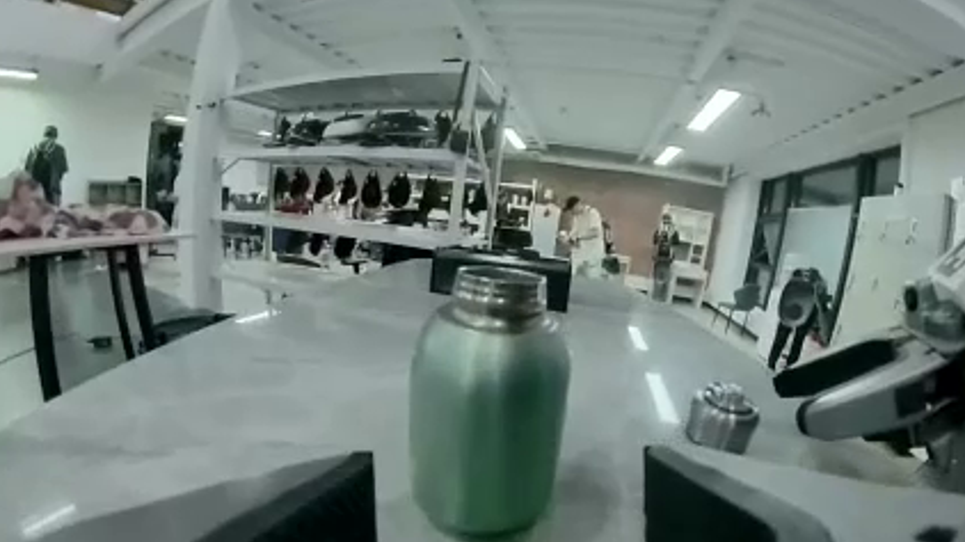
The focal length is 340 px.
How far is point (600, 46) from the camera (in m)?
2.846
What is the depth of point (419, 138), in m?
1.753
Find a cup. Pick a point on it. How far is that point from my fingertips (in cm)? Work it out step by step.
Where the fingertips would meet: at (540, 445), depth ≈ 11.0 cm
Cup: at (490, 401), depth ≈ 13.2 cm
Ahead = object depth - fingertip depth = 13.2 - 11.0 = 2.2 cm
Right of the fingertips ≈ -1.8 cm
Down from the fingertips ≈ -0.8 cm
Straight-line distance = sqrt(ahead^2 + right^2 + down^2) = sqrt(2.2^2 + (-1.8)^2 + (-0.8)^2) = 3.0 cm
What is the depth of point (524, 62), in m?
3.379
